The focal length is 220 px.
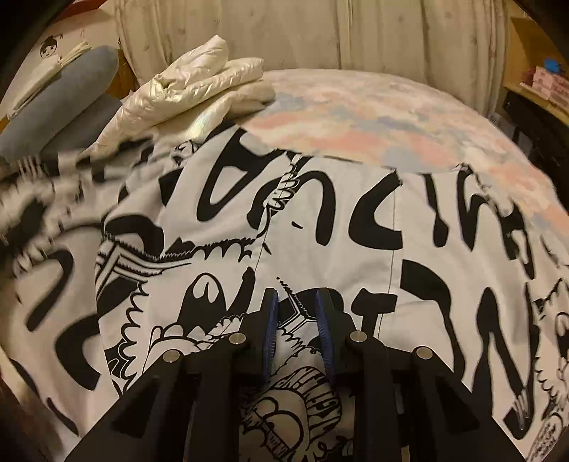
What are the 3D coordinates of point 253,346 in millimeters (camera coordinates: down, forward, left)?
(42, 79, 16)

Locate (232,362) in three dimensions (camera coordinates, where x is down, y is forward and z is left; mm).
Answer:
(45, 69, 22)

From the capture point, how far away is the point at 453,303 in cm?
12.4

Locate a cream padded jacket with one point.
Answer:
(189, 85)

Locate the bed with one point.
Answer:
(383, 117)

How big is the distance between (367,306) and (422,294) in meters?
0.04

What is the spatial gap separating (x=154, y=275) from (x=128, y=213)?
0.234 feet

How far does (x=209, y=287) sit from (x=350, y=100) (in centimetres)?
56.1

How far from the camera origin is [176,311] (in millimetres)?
143

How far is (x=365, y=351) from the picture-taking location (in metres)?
0.07

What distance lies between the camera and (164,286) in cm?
16.0

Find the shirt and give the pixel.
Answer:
(320,227)

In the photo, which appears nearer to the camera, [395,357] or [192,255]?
[395,357]

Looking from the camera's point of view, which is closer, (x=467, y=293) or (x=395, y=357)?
(x=395, y=357)

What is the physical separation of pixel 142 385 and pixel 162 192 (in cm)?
19.9

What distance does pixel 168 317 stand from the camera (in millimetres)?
139

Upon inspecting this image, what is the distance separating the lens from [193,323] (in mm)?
136

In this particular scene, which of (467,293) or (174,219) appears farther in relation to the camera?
(174,219)

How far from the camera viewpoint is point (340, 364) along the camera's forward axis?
70mm

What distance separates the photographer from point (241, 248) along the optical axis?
0.574 feet
